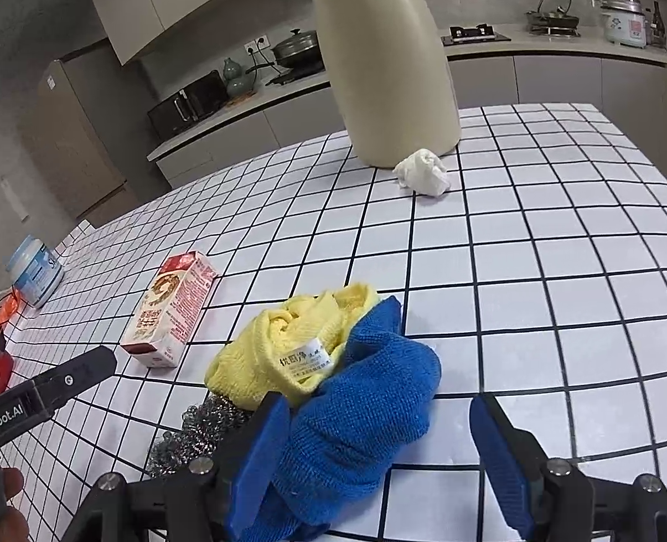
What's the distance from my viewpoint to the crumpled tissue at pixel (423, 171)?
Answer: 0.272 m, roughly.
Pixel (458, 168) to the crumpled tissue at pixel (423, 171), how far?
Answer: ~0.067 m
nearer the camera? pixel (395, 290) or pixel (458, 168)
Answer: pixel (395, 290)
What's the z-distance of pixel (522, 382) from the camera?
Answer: It's roughly 0.148 m from the lens.
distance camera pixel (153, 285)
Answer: Estimated at 0.301 m.
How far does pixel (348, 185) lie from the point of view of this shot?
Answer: About 0.362 m from the camera.
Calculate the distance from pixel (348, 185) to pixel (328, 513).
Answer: They're about 0.313 m apart.
